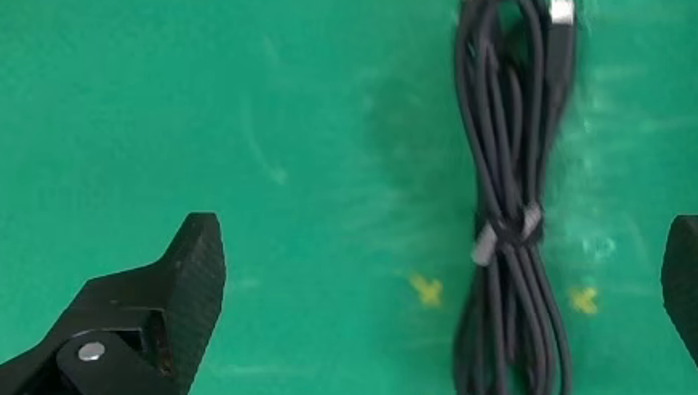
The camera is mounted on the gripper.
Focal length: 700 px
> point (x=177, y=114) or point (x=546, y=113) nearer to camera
Point (x=546, y=113) is the nearer one.
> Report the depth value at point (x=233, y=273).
About 341 mm.
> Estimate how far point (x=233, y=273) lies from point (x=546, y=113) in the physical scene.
Roughly 166 mm in a straight line.
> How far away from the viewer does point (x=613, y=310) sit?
About 294 mm from the camera.
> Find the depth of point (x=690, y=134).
267 mm from the camera.
